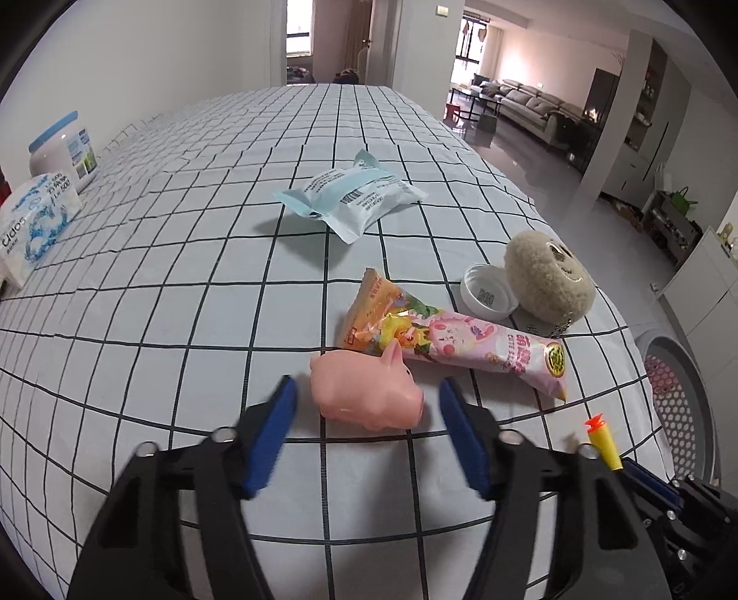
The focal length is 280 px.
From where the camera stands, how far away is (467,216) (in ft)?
0.75

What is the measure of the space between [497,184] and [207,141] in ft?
1.36

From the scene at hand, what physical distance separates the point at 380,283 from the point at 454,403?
0.231 ft

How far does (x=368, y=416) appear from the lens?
0.10m

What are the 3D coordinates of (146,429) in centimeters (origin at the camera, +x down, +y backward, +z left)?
(6.1, -10.1, 11.3)

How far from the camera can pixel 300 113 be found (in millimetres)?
417

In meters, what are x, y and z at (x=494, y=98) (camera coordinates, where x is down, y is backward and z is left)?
(-3.939, -3.808, -2.331)

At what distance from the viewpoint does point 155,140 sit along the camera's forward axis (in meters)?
0.37

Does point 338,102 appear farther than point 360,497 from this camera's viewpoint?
Yes

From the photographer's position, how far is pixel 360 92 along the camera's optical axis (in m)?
0.59

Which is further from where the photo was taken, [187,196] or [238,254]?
[187,196]

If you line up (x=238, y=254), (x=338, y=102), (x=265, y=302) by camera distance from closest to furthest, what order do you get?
1. (x=265, y=302)
2. (x=238, y=254)
3. (x=338, y=102)

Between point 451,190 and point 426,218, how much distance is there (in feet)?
0.21

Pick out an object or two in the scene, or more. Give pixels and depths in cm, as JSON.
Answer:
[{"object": "pink pig toy", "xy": [367, 388], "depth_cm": 10.0}, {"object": "white cap", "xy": [489, 292], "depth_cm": 17.5}, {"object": "pale blue packet", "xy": [351, 196], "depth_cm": 17.9}, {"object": "plush keychain", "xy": [547, 275], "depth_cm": 13.0}, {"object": "pink snack wrapper", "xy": [457, 344], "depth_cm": 12.5}]

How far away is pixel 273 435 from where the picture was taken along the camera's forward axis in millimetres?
85

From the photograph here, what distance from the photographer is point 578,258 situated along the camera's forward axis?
1483 millimetres

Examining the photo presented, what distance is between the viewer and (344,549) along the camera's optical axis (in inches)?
3.30

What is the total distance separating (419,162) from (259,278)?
22.8cm
